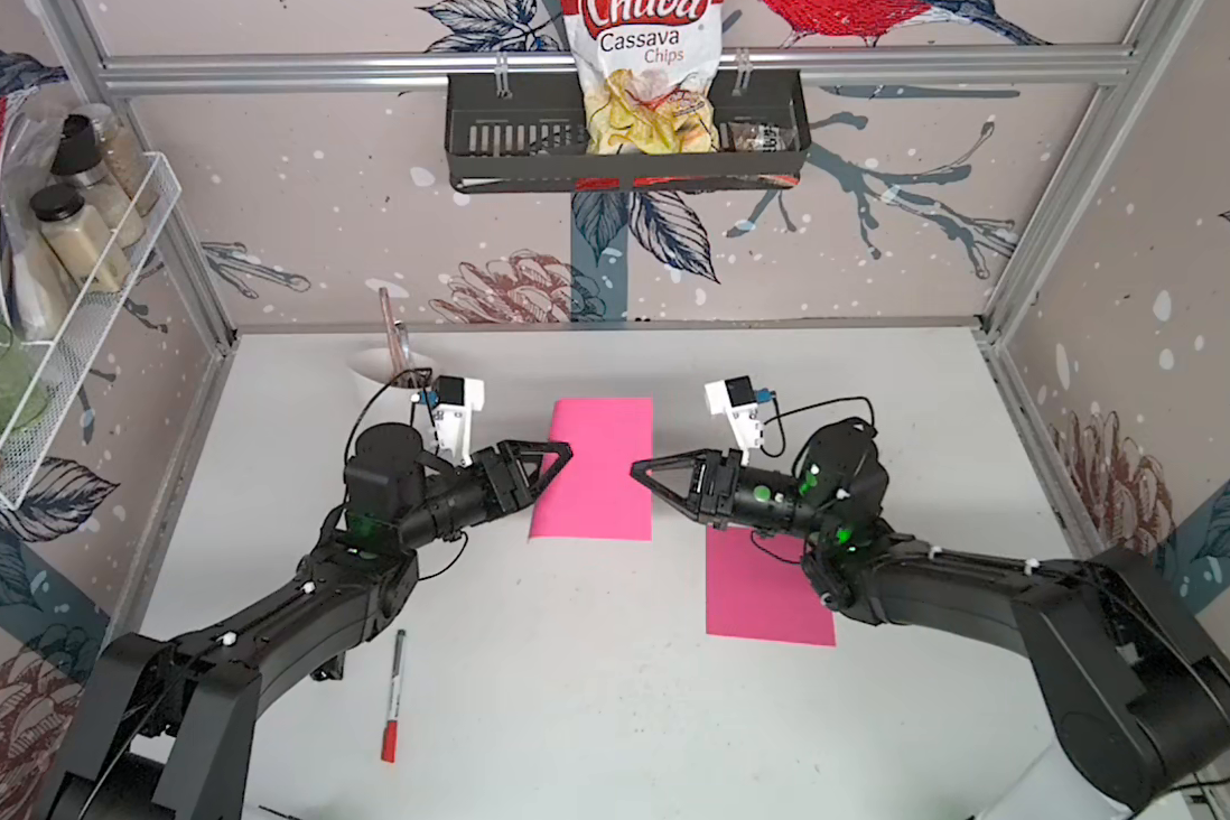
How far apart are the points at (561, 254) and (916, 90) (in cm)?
51.4
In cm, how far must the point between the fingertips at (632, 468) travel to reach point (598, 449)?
3.9
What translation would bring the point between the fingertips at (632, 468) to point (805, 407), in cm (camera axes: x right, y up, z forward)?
16.5, 6.1, -2.2
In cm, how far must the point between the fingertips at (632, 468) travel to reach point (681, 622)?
23.5
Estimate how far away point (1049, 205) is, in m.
1.111
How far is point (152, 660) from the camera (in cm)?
46.6
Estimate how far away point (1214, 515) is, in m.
0.870
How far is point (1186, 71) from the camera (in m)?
0.911
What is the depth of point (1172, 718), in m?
0.468
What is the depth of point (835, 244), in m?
1.199
